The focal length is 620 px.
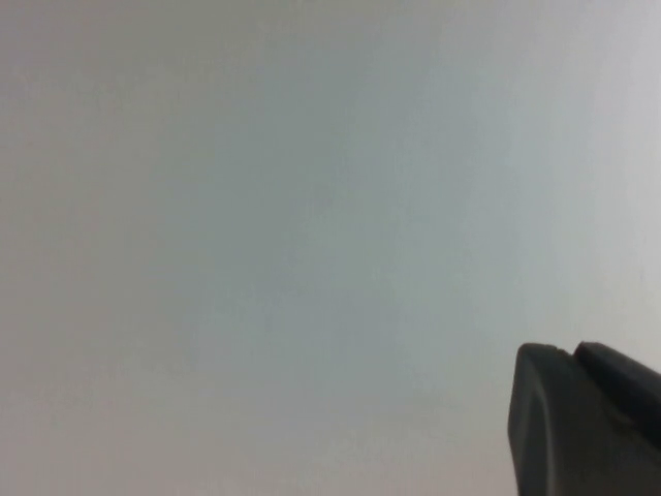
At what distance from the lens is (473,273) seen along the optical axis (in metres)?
0.775

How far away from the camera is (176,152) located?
703 millimetres

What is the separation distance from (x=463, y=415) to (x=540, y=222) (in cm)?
26.4

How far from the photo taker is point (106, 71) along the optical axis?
0.680m

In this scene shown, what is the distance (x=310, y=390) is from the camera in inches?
30.91

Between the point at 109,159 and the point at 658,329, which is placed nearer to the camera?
the point at 109,159

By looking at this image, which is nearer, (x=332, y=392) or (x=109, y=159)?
(x=109, y=159)

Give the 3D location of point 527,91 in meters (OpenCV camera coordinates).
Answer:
(0.234, -0.199, 0.736)

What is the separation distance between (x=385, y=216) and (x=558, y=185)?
0.699 ft

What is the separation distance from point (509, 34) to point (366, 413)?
48.6 centimetres

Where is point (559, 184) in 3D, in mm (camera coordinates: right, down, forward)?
(281, -94, 763)

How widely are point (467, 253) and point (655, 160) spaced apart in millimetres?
253

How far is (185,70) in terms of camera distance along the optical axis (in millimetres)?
685

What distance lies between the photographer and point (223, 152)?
2.325 feet

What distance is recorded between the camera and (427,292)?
2.540 ft

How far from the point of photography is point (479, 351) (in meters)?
0.797

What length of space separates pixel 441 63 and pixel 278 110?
19.4 cm

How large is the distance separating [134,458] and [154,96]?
1.423ft

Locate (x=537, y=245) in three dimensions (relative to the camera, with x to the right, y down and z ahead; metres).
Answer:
(0.260, -0.020, 0.776)

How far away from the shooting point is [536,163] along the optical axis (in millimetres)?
755
